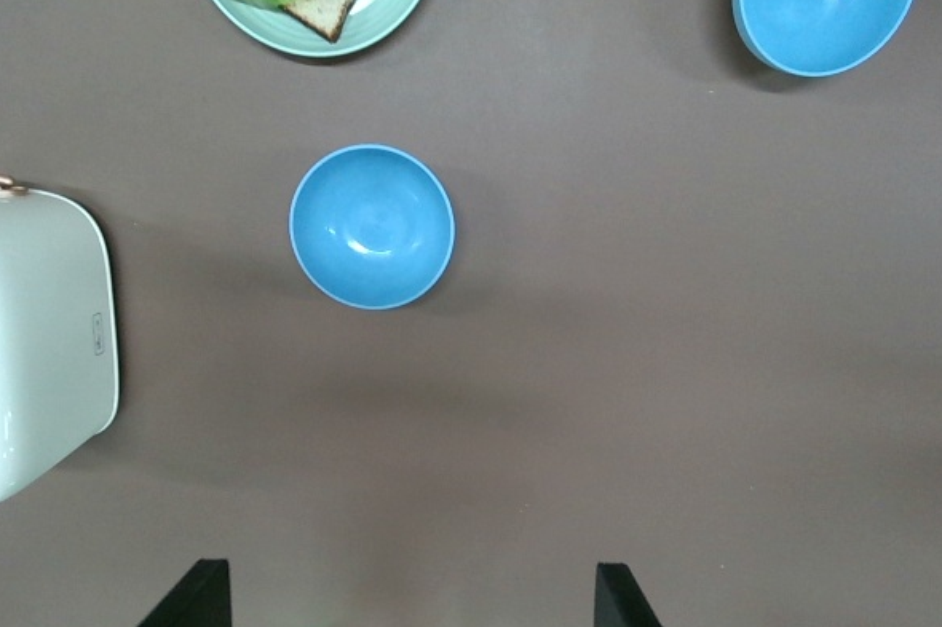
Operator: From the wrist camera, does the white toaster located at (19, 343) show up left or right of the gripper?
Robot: left
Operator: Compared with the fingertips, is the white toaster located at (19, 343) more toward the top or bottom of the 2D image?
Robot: top
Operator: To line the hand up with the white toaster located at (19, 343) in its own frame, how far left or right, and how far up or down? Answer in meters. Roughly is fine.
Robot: left 0.30; up 0.04
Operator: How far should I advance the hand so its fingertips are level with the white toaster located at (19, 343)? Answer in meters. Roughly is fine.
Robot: 0.28
